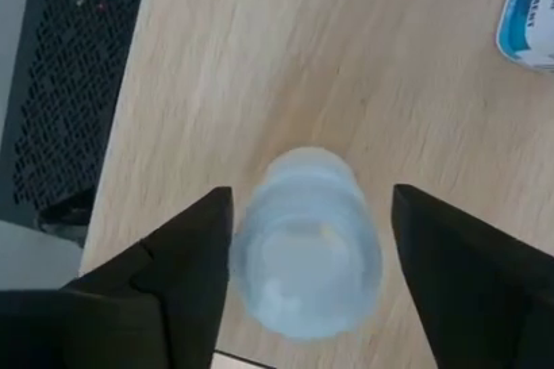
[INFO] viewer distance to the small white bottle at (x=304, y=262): 3.5 in
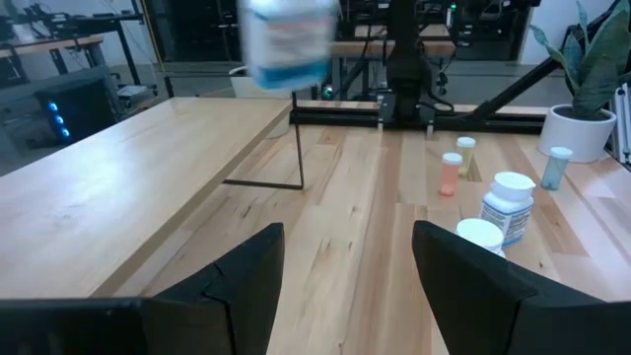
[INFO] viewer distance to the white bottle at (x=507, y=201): 14.0 in
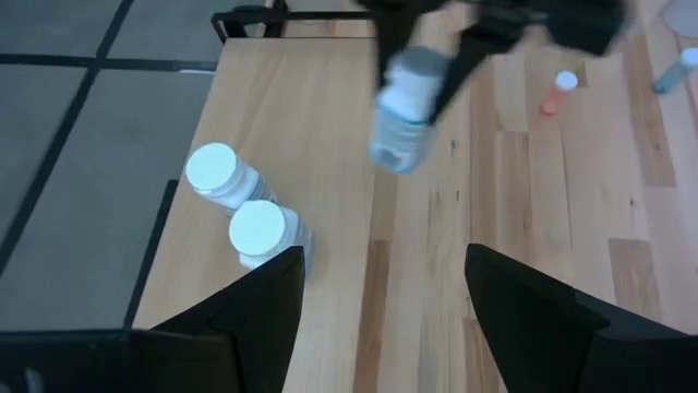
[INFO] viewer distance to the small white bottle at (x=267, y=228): 9.2 in
